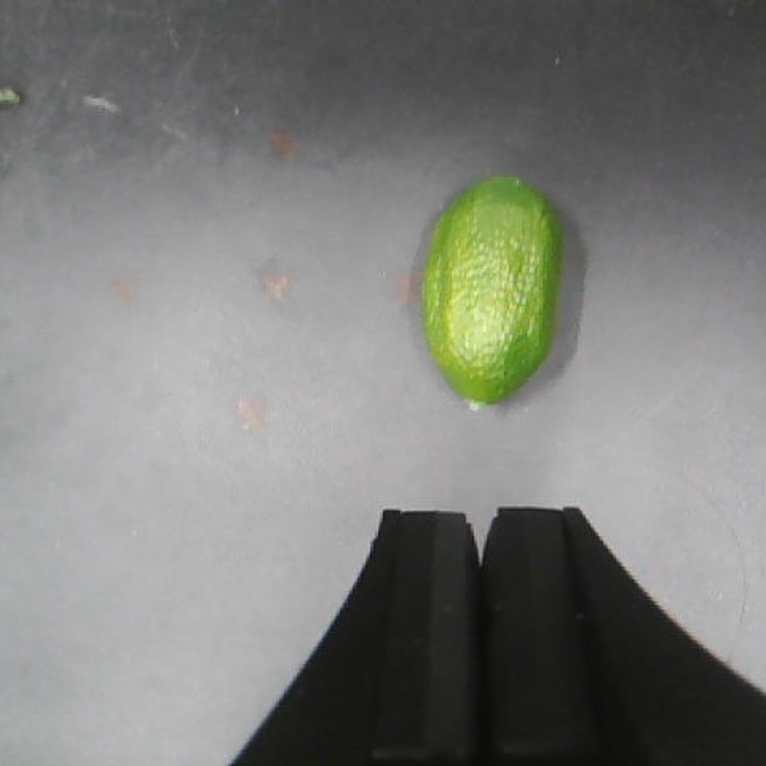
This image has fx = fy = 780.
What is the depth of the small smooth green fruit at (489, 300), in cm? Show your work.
Physical size: about 8.1 cm
Edge pixels: (477, 405), (503, 178)
Size in the image = sqrt((503 - 477)^2 + (405 - 178)^2) = 228 px
Distance from the camera = focal length * physical size / size in the image = 780 * 8.1 / 228 = 27.7 cm
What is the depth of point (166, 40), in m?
0.328
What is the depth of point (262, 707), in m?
0.306
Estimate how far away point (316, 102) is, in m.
0.322
